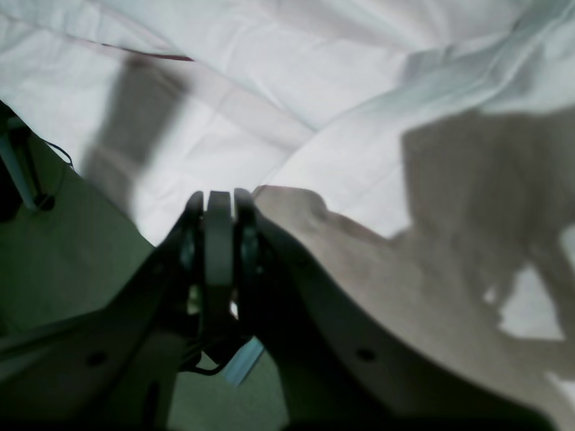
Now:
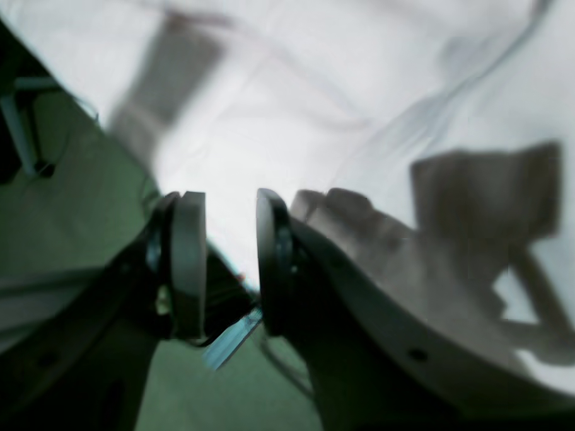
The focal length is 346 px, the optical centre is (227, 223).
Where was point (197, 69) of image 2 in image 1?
[164, 106]
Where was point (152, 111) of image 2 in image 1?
[125, 152]
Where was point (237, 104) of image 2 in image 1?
[207, 138]
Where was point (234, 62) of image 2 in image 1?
[200, 96]
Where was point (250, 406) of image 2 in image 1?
[275, 419]
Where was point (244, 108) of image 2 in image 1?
[215, 142]
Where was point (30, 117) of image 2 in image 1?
[26, 153]
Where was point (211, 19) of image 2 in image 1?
[172, 54]
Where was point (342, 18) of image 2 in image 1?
[302, 40]
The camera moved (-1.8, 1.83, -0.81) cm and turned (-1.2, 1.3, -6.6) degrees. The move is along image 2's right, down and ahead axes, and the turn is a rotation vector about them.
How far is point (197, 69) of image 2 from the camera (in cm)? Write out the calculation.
In image 1: (164, 106)
Lens distortion: small
Without the rotation = (164, 106) rotated by (1.2, -1.3, 6.6) degrees = (170, 90)
Disparity in x = 170 − 197 = -27 px
Pixels from centre = 170 − 227 = -57 px
Depth = (focal length × move right − pixels from centre × move ahead) ÷ disparity = (346 × (-1.8) − (-57) × (-0.81)) ÷ (-27) = (-622.8 − 46.17) ÷ (-27) = -668.97 ÷ (-27) = 24.8 cm
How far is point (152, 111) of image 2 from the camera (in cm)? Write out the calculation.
In image 1: (125, 152)
Lens distortion: small
Without the rotation = (125, 152) rotated by (1.2, -1.3, 6.6) degrees = (125, 132)
Disparity in x = 125 − 152 = -27 px
Pixels from centre = 125 − 227 = -102 px
Depth = (focal length × move right − pixels from centre × move ahead) ÷ disparity = (346 × (-1.8) − (-102) × (-0.81)) ÷ (-27) = (-622.8 − 82.62) ÷ (-27) = -705.42 ÷ (-27) = 26.1 cm
